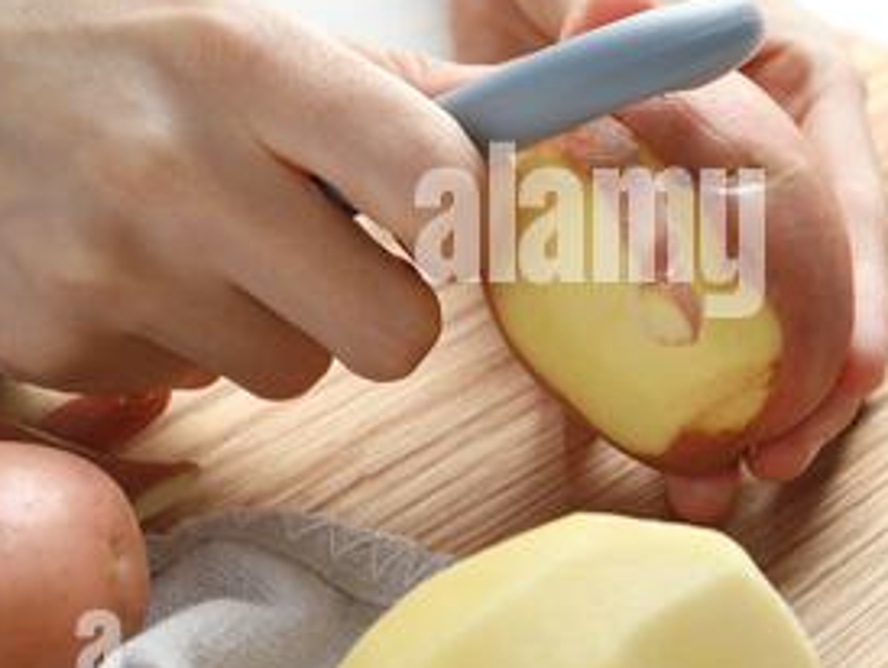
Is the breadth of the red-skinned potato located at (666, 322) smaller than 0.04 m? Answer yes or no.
no
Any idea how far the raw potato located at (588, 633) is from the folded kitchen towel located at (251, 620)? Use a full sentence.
distance from the raw potato located at (588, 633) to the folded kitchen towel located at (251, 620) is roughly 0.092 m
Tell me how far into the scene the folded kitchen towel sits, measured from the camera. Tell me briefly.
The depth of the folded kitchen towel is 0.630 m.
